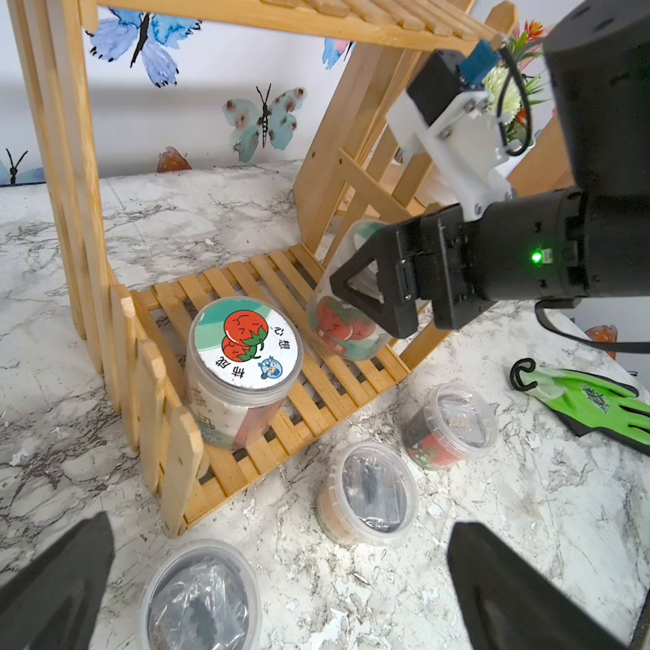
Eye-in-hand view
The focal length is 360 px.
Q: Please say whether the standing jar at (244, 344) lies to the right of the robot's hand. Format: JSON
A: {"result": false}
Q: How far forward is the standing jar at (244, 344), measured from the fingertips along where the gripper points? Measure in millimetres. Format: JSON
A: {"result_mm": 162}
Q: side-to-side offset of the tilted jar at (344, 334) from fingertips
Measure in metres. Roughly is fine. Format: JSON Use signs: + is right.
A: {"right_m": 0.06}
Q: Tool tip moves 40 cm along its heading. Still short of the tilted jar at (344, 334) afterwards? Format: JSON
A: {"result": false}
